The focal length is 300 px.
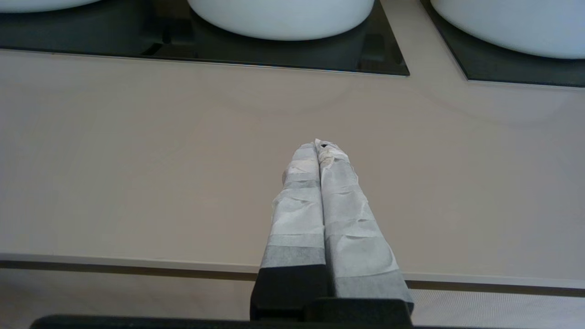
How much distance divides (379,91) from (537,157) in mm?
183

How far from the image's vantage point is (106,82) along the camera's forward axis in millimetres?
352

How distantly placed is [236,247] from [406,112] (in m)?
0.246

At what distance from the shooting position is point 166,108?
0.329 m

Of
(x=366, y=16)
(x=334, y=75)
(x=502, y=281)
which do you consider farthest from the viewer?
(x=366, y=16)

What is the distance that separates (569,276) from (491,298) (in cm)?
6.7

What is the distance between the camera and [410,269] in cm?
22.8

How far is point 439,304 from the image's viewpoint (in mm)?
230

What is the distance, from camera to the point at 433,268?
0.753 feet

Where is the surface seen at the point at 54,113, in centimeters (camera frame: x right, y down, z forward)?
(-26.0, -5.7, 31.6)

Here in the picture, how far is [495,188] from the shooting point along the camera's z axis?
11.11 inches

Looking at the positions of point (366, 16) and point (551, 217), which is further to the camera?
point (366, 16)

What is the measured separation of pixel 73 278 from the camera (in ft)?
0.723

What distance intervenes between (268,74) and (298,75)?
39 mm

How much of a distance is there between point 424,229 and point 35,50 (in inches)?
20.21

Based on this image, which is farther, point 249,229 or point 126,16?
point 126,16

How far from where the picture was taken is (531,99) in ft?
1.214

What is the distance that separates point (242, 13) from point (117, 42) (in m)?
0.180

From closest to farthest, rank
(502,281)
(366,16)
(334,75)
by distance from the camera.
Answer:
(502,281) < (334,75) < (366,16)

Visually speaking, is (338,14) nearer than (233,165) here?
No

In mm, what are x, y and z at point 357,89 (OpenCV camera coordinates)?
(79, -94, 366)

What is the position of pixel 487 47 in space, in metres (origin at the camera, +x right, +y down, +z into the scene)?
(0.293, -0.179, 0.441)

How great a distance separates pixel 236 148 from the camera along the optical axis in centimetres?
29.8
